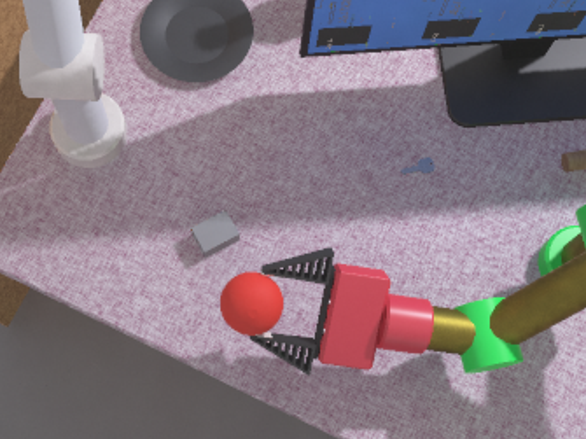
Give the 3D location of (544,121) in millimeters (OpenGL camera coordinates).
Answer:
(330, 128, -1222)

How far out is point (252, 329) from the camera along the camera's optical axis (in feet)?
3.203

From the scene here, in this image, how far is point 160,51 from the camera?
1.217m

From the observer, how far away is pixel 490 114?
3.987 ft

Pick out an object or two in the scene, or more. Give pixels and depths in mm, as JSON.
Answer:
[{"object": "block", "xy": [216, 233], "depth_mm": 1127}, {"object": "plate", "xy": [196, 32], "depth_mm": 1236}]

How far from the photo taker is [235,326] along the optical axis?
0.978 metres

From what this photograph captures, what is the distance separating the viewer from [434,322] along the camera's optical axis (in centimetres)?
100.6

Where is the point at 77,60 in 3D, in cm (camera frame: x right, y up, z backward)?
(-23.0, 17.0, -96.6)

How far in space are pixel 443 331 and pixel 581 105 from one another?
16.14 inches

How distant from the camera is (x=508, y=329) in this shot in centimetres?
99.7

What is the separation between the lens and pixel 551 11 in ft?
3.632

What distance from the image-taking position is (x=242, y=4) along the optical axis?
4.067 ft
